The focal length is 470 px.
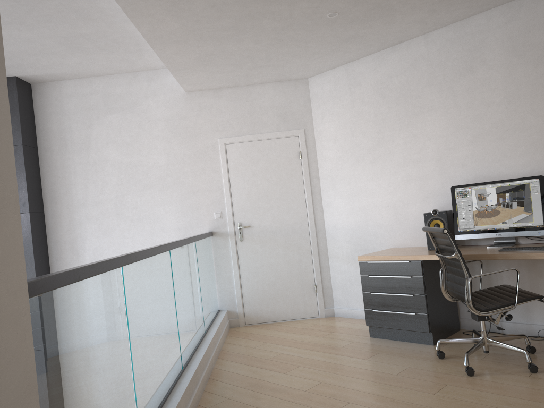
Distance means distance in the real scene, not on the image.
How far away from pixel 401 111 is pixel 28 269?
13.7ft

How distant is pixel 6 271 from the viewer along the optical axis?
3.88 feet

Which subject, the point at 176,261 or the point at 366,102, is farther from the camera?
the point at 366,102

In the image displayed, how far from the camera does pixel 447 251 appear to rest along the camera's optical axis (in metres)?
3.41

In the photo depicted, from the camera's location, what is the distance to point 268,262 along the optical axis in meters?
5.30

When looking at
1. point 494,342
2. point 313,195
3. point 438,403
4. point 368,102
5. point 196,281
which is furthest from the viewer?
point 313,195

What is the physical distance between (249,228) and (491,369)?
2.87m

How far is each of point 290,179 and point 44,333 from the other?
13.1 ft

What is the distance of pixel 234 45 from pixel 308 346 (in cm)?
273

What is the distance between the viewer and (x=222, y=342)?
14.9 feet

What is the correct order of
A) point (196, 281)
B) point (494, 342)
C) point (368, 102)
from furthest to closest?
1. point (368, 102)
2. point (196, 281)
3. point (494, 342)

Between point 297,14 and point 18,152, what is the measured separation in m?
3.38

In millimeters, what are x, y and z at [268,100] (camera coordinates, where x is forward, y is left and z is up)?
(5341, 39, 1177)

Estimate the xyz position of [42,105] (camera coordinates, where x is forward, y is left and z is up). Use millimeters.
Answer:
(5377, 2622, 1119)

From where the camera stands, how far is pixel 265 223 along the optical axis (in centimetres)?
531

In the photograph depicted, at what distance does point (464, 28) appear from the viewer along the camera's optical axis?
4060 mm

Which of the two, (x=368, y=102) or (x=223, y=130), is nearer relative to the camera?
(x=368, y=102)

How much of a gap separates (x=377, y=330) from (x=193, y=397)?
1877 millimetres

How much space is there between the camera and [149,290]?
271cm

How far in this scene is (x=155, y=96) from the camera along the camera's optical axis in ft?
17.6

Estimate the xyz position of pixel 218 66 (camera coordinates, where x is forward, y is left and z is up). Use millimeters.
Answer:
(4561, 522, 1335)

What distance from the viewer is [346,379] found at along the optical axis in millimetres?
3332
